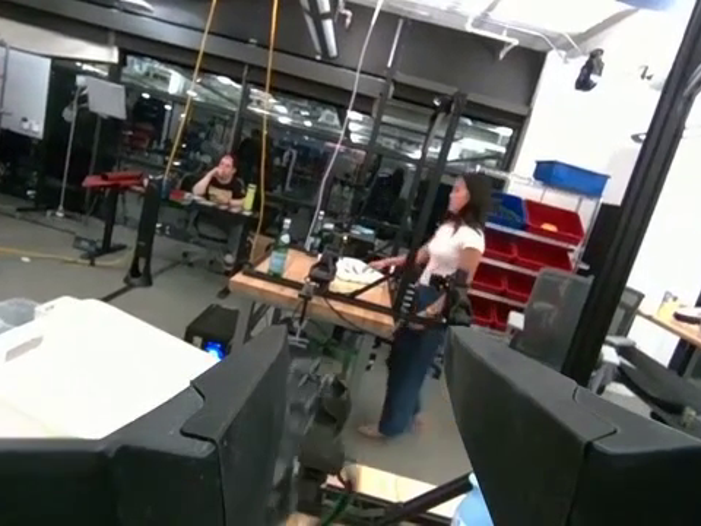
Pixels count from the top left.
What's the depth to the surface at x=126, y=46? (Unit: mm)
4476 mm
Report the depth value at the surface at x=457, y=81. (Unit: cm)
473.4 cm
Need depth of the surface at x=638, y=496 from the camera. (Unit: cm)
5.0 cm
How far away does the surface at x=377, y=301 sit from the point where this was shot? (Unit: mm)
2223 mm
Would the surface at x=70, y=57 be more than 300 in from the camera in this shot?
No
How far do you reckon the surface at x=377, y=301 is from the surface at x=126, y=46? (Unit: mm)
3956 mm
